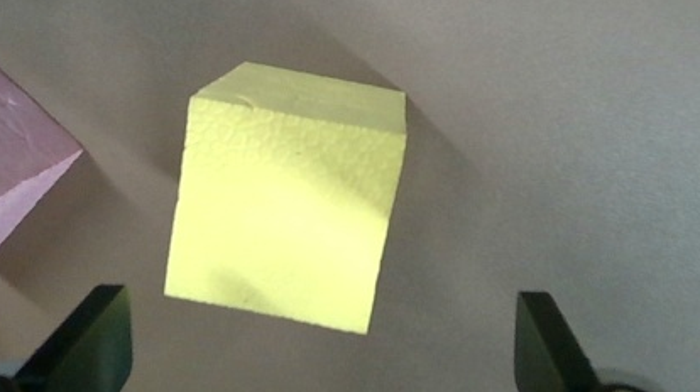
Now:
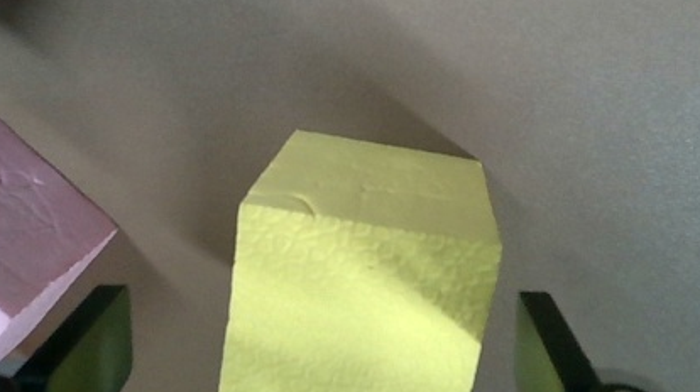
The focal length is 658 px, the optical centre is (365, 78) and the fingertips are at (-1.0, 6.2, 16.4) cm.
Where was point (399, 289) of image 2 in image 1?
[322, 172]
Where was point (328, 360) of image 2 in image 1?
[261, 235]
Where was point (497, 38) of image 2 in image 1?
out of view
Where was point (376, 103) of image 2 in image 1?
[315, 40]
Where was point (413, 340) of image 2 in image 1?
[332, 217]
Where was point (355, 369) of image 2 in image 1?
[284, 243]
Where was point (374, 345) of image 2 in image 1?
[300, 222]
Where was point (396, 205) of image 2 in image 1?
[323, 109]
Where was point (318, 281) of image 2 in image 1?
[254, 164]
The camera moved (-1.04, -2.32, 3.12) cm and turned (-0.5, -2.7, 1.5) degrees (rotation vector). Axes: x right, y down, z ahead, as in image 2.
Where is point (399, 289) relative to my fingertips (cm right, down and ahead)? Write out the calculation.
Match in image 1: (322, 172)
Lens distortion: small
Without the rotation = (322, 172) rotated by (0.5, 2.7, -1.5) degrees = (355, 167)
Disparity in y = 167 - 289 = -122 px
Pixels from centre = 167 - 78 = 89 px
Depth = (focal length × move down - pixels from centre × move ahead) / disparity = (658 × (-2.32) - 89 × 3.12) / (-122) = (-1526.56 - 277.68) / (-122) = -1804.24 / (-122) = 14.8 cm
Right of the camera = (x - centre x) × depth / focal length = (399 - 365) × 14.8 / 658 = 0.8 cm
Down from the camera = (y - centre y) × depth / focal length = (289 - 78) × 14.8 / 658 = 4.7 cm
Offset = (right, down, depth) - fingertips = (0.8, 4.7, 14.8) - (-1.0, 6.2, 16.4) = (1.8, -1.5, -1.6) cm
Between the fingers? maybe
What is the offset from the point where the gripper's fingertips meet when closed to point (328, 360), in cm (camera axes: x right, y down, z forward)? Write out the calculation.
Match in image 1: (261, 235)
Lens distortion: small
Without the rotation = (261, 235) rotated by (0.5, 2.7, -1.5) degrees = (297, 230)
Disparity in y = 230 - 360 = -130 px
Pixels from centre = 230 - 78 = 152 px
Depth = (focal length × move down - pixels from centre × move ahead) / disparity = (658 × (-2.32) - 152 × 3.12) / (-130) = (-1526.56 - 474.24) / (-130) = -2000.8 / (-130) = 15.4 cm
Right of the camera = (x - centre x) × depth / focal length = (328 - 365) × 15.4 / 658 = -0.9 cm
Down from the camera = (y - centre y) × depth / focal length = (360 - 78) × 15.4 / 658 = 6.6 cm
Offset = (right, down, depth) - fingertips = (-0.9, 6.6, 15.4) - (-1.0, 6.2, 16.4) = (0.1, 0.4, -1.0) cm
Between the fingers? yes
